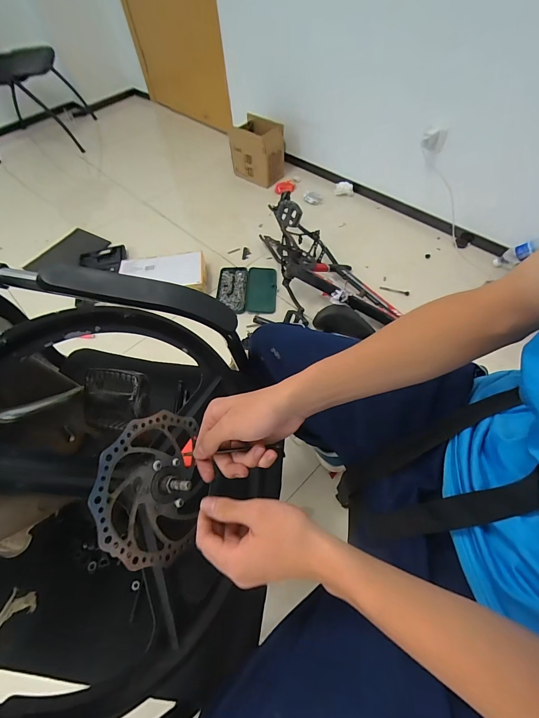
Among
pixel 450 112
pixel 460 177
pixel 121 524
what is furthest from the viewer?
pixel 460 177

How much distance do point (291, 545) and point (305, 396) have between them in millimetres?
133

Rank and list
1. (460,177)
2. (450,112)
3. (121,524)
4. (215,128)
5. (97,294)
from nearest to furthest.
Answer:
1. (121,524)
2. (97,294)
3. (450,112)
4. (460,177)
5. (215,128)

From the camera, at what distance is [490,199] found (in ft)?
4.66

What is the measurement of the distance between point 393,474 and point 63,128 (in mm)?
2494

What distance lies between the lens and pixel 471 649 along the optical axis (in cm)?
23.2

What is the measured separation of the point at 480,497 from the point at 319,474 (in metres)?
0.65

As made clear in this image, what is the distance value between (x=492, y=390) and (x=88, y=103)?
287.2cm

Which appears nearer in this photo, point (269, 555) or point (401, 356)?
point (269, 555)

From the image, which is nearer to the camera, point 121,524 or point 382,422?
point 121,524

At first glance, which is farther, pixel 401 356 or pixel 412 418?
pixel 412 418

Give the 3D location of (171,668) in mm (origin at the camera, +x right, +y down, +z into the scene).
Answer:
(-108, 341, 351)

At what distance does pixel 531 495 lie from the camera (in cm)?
28.4

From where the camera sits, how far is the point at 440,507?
348 mm

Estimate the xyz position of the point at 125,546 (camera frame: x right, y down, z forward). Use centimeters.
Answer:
(-13.5, 17.6, 29.9)

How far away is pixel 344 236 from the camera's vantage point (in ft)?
4.83

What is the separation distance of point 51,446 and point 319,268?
42.94 inches

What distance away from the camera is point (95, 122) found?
2.06 metres

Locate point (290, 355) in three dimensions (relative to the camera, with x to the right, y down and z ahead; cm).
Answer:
(3.7, -0.6, 55.3)

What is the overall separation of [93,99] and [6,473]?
273.3 centimetres

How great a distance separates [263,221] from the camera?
1.62 metres

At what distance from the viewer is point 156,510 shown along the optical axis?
332 millimetres

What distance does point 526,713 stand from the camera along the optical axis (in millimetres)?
206
